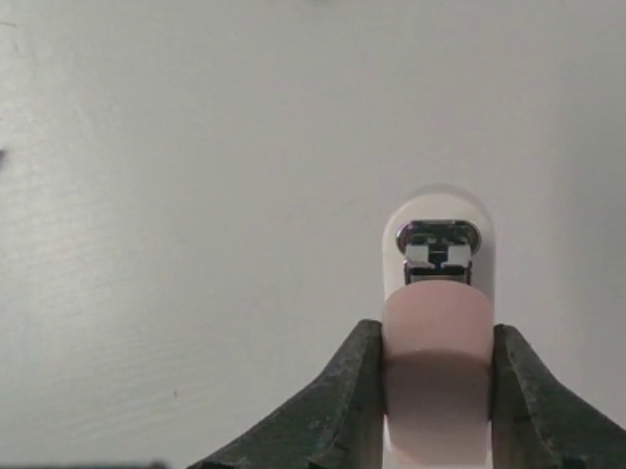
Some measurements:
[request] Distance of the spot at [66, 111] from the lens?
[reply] 0.276 metres
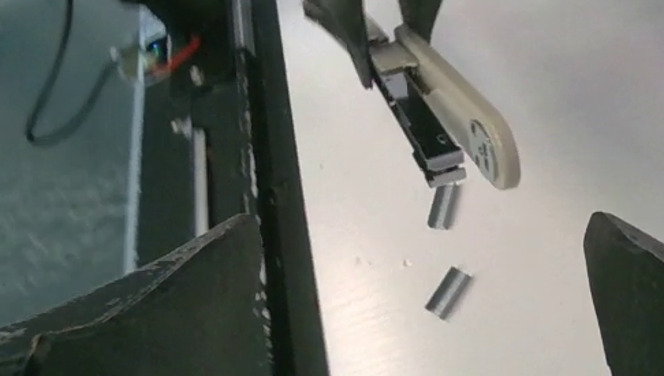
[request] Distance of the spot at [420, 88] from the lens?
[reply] 0.313 metres
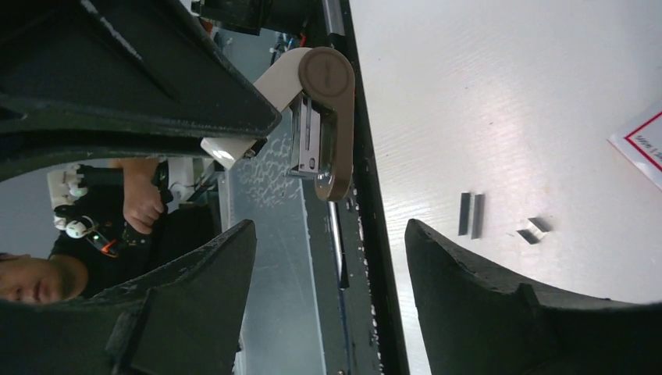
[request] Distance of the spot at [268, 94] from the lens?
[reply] 0.136 metres
